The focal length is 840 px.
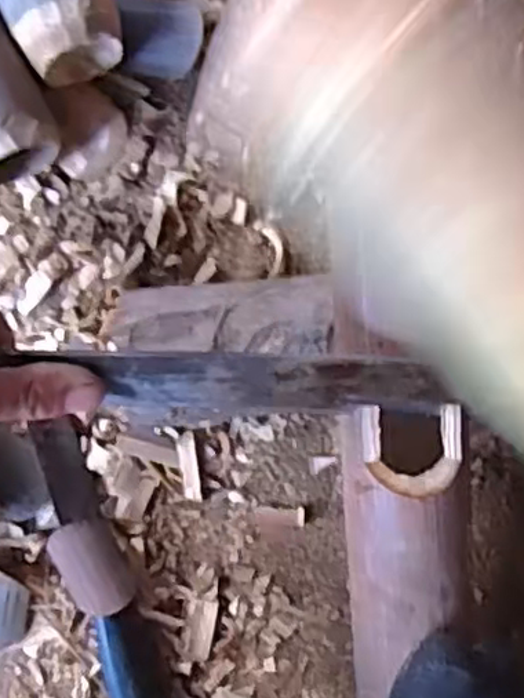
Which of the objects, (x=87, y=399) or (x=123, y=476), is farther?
(x=123, y=476)

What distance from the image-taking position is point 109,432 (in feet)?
1.578

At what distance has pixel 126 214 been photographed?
47.6 cm

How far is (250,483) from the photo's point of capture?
1.602 feet

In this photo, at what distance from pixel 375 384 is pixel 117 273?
0.562 feet

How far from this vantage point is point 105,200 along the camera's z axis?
476 mm

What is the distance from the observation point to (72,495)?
48.0 cm

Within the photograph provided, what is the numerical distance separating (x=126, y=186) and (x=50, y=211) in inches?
1.82

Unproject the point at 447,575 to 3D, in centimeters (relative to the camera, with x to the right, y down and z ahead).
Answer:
(8.6, 10.6, 39.6)

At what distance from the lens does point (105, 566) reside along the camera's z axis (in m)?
0.475

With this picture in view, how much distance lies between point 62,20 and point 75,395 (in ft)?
0.617

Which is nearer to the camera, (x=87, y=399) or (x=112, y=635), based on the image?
(x=87, y=399)

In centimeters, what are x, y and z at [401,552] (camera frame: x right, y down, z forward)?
(6.5, 9.5, 39.5)

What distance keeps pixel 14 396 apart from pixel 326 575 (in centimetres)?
22.7

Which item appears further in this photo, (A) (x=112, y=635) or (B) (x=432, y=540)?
(A) (x=112, y=635)

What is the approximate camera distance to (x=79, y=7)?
0.411 m

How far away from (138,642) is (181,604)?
0.103ft

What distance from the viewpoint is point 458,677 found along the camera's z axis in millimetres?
378

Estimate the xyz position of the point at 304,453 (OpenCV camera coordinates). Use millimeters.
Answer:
(24, 60, 486)

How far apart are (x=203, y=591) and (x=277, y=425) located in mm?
105

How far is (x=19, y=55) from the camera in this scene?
1.395 feet
